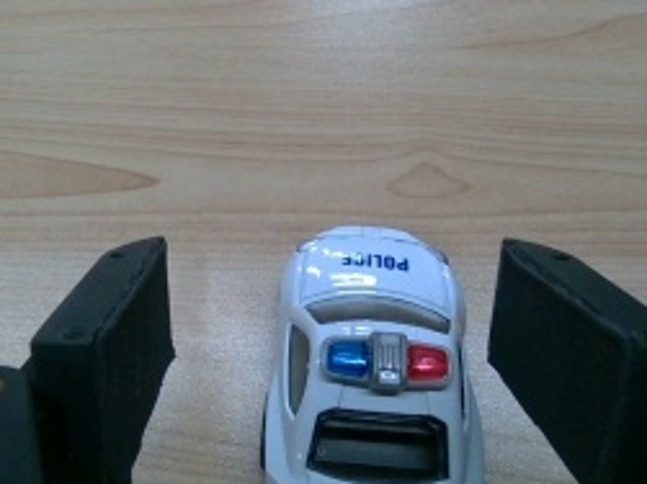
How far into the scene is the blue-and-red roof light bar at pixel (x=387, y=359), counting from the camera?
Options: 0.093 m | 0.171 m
0.093 m
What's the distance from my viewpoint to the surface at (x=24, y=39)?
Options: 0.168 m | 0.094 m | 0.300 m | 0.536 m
0.168 m
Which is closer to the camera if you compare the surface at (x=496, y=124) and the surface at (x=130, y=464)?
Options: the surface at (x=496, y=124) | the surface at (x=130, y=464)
the surface at (x=130, y=464)
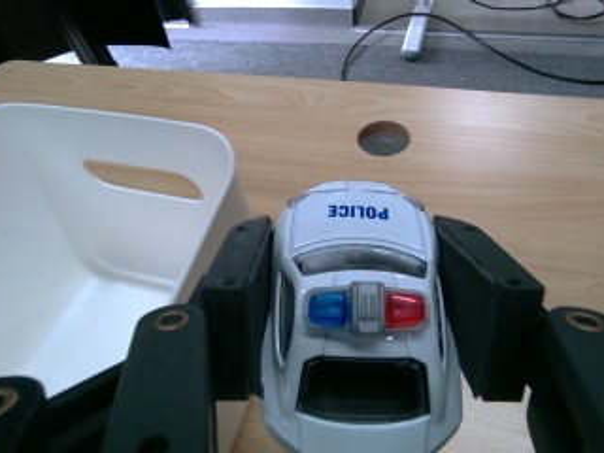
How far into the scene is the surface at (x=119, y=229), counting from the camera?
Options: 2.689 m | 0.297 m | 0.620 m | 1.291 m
0.297 m
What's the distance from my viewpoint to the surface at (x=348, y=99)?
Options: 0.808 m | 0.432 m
0.432 m
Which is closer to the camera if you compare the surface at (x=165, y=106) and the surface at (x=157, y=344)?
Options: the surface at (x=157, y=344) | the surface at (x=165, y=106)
the surface at (x=157, y=344)
